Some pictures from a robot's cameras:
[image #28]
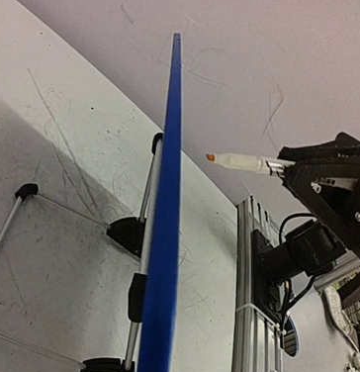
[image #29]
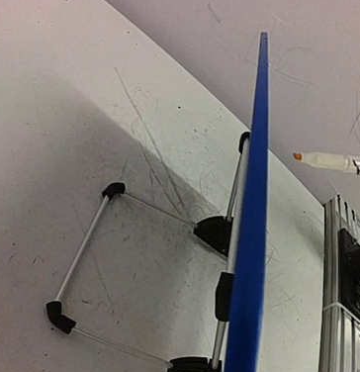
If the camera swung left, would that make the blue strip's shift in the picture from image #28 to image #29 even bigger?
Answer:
Yes.
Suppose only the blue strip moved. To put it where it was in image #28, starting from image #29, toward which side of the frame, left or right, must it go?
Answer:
Left.
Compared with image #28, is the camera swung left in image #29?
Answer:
Yes.
